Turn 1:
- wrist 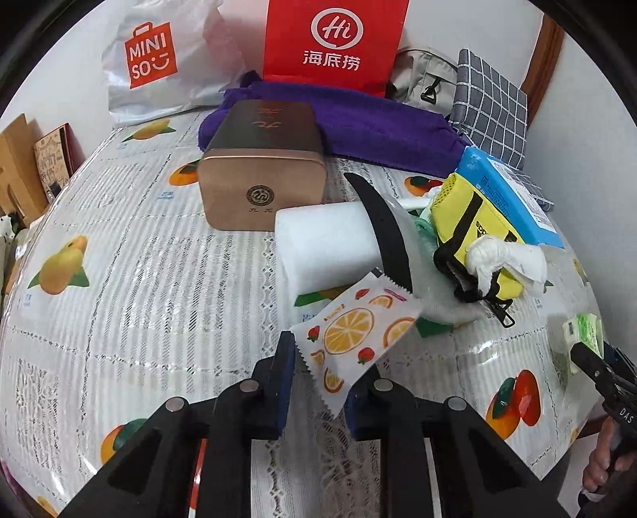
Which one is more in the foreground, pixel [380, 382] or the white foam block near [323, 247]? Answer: Pixel [380, 382].
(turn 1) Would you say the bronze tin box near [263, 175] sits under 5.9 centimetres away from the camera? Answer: Nope.
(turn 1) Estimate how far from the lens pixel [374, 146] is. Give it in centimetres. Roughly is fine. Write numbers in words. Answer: Twenty-four centimetres.
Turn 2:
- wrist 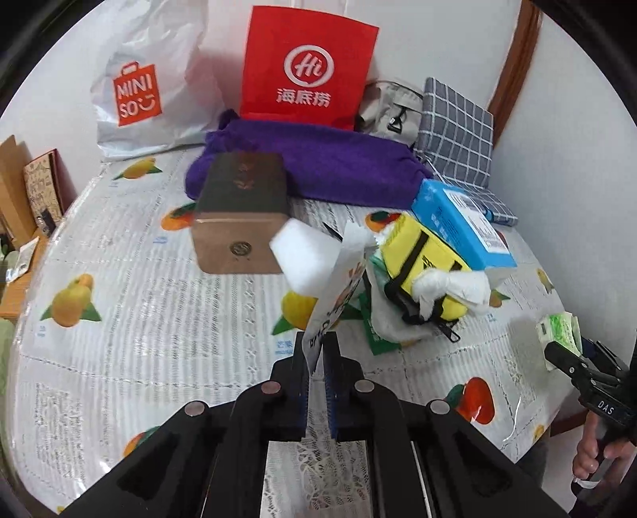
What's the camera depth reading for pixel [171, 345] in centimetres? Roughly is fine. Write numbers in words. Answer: Sixteen centimetres.
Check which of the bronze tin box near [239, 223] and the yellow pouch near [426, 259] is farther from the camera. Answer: The yellow pouch.
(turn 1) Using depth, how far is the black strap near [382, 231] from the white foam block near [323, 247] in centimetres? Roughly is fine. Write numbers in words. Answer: Four centimetres.
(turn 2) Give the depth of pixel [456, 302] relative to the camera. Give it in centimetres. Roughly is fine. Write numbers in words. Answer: Twenty-one centimetres.
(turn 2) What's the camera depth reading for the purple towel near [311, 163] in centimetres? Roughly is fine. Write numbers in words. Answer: Thirty-six centimetres.
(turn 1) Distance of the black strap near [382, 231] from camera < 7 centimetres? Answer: Nope.
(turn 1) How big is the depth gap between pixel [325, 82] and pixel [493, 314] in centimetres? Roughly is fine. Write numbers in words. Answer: Sixteen centimetres.
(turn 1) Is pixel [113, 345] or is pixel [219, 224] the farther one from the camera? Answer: Pixel [219, 224].
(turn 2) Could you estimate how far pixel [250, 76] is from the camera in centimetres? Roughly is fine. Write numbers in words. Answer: Thirty-one centimetres.
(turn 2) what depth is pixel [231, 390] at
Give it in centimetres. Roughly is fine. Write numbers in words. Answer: Fifteen centimetres.
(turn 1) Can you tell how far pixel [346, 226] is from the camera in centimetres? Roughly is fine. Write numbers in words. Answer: Fourteen centimetres.
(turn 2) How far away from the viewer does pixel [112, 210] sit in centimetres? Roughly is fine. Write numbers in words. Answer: Twenty-three centimetres.
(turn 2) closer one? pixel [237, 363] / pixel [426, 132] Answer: Pixel [237, 363].
